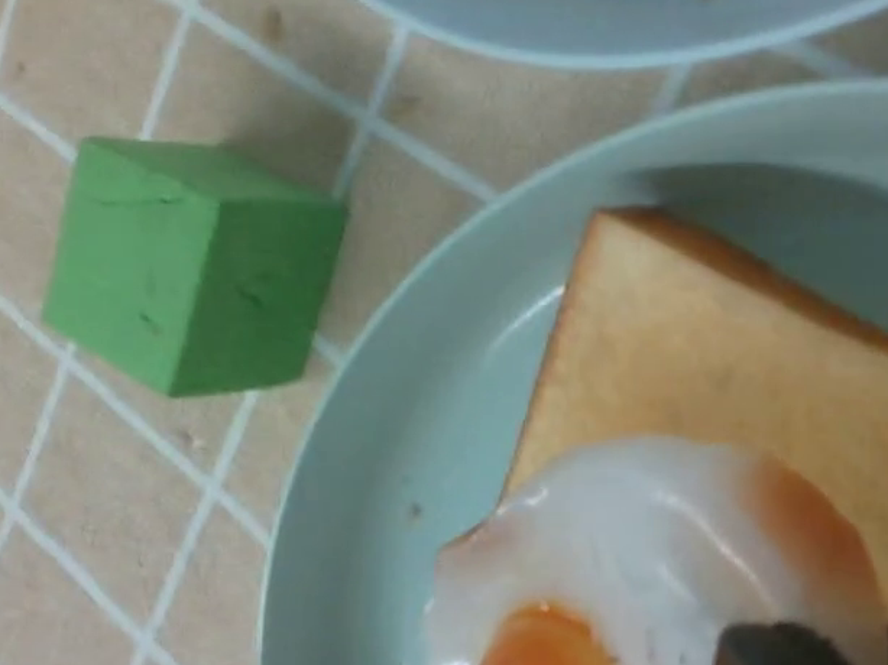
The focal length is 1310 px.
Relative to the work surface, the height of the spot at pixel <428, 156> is 0 centimeters.
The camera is 19 centimeters above the work surface.
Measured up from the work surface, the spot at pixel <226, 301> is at 3 centimeters.
